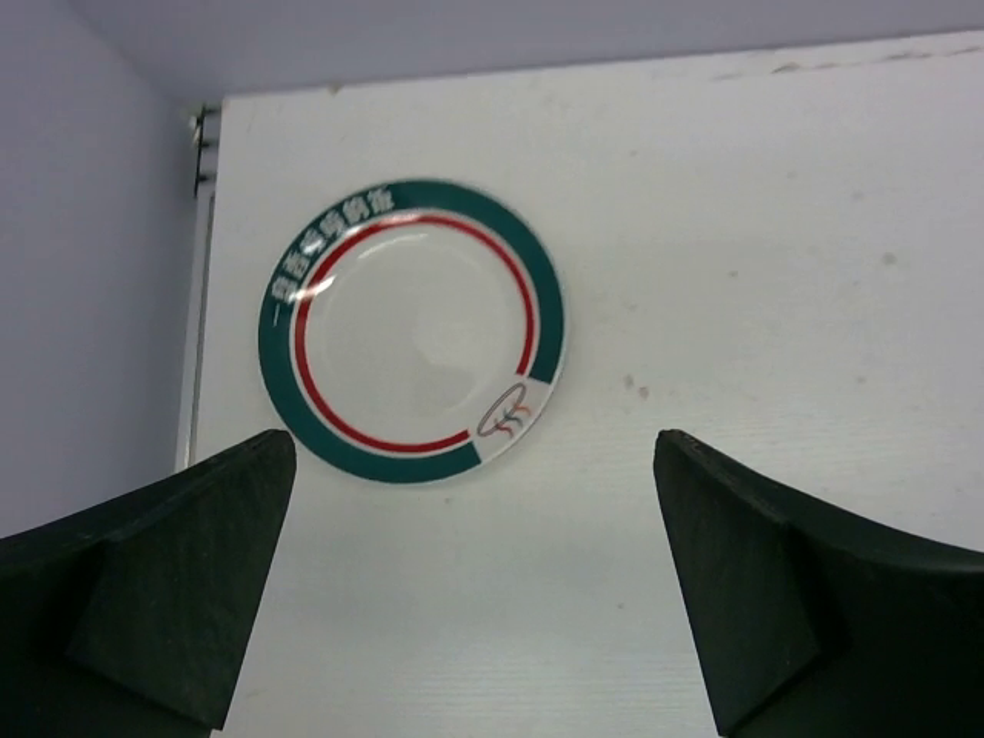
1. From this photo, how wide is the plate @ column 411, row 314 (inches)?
About 7.8 in
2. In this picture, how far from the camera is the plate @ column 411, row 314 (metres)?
About 0.398 m
